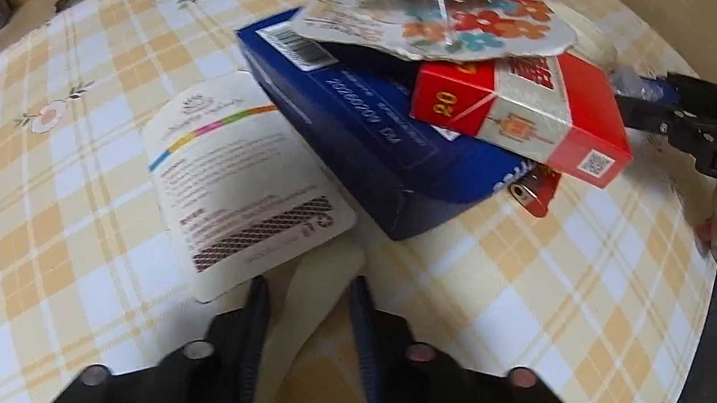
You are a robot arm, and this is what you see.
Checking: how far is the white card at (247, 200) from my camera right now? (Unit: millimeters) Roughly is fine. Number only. 144
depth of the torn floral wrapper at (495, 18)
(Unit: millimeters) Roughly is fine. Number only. 107
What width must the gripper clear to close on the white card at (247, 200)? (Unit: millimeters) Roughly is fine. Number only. 71
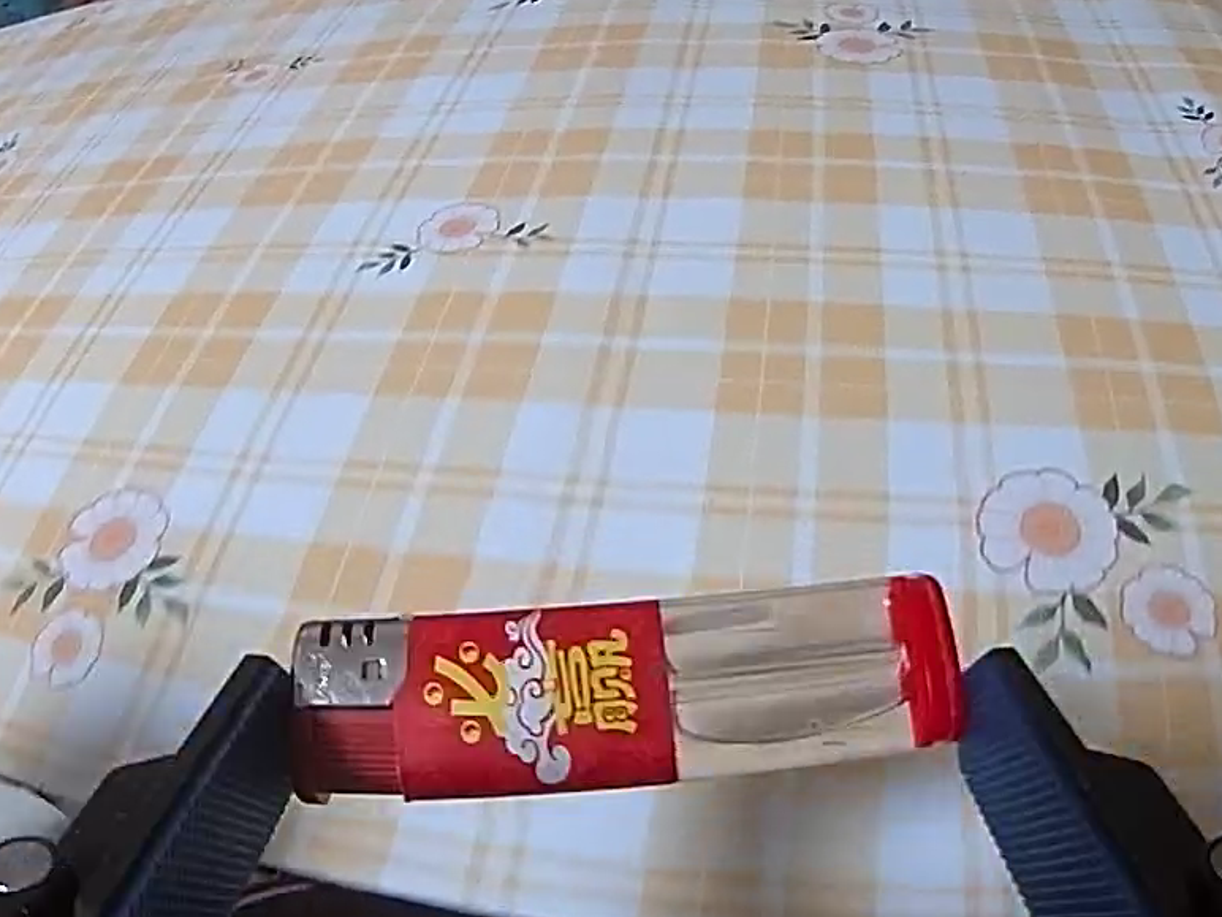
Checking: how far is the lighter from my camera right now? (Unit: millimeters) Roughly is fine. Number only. 111
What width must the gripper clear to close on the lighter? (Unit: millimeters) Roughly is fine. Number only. 22
